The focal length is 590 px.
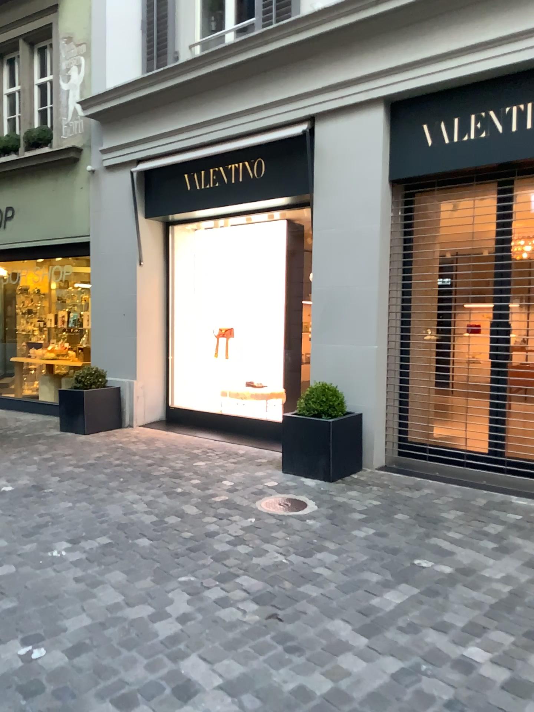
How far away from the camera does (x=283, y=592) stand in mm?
2797

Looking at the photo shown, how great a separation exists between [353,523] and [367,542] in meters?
0.32

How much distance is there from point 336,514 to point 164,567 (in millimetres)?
1291

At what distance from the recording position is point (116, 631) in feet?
8.09

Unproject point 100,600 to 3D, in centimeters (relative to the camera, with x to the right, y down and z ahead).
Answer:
(-77, 117, 273)

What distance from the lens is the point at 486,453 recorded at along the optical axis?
15.5 feet

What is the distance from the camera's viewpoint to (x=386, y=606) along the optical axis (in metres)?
2.66

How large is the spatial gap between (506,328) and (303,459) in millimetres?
1906

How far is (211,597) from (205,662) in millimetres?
494

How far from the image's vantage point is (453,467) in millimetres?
4793

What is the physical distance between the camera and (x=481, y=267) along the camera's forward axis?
469cm

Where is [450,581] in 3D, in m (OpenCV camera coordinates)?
(0.91, 1.15, 2.90)

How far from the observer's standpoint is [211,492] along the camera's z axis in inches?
173

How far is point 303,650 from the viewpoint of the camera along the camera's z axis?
233cm

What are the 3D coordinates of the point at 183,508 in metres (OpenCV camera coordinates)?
(-0.56, 1.10, 4.02)

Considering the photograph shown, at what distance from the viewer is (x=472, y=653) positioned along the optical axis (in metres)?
2.30
